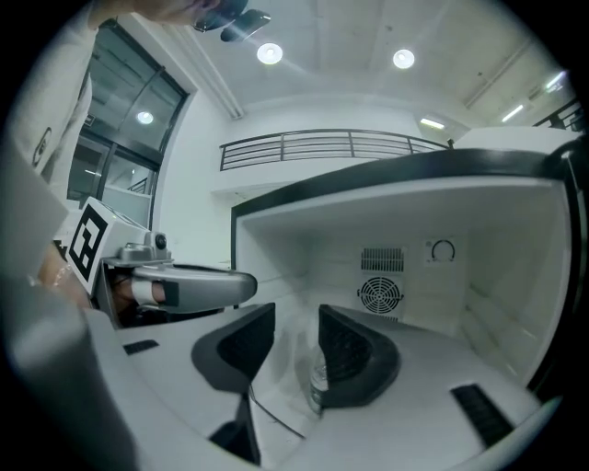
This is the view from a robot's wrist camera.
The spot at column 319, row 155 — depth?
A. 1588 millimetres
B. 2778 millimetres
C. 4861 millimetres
B
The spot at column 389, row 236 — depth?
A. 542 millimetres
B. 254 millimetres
B
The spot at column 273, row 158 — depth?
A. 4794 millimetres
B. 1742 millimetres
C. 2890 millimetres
C
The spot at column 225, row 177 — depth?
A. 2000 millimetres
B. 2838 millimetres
B
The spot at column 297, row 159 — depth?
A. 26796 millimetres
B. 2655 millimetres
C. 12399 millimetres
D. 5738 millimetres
B
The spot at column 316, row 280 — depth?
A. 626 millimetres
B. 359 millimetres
B
